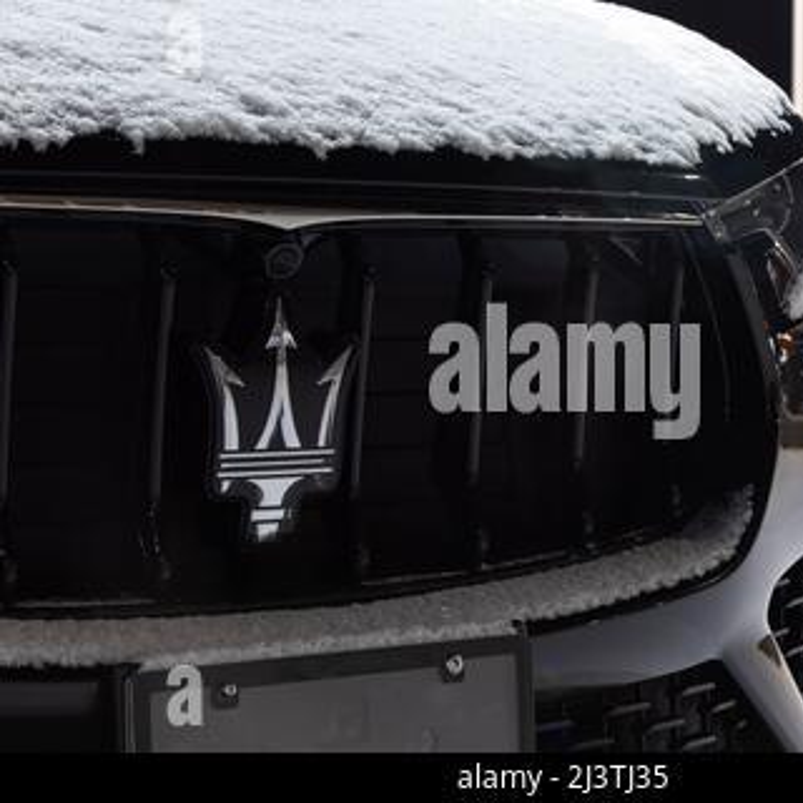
When the headlight lens at (794, 237) and the vertical grille slat at (156, 412) are compared by distance to the camera, the closer is the vertical grille slat.
The license plate mount at (340, 701) lies at a distance from the vertical grille slat at (156, 412) of about 0.9 ft.
The license plate mount is at a depth of 5.8 ft.
Looking through the camera, point (199, 678) is about 5.6 ft away.
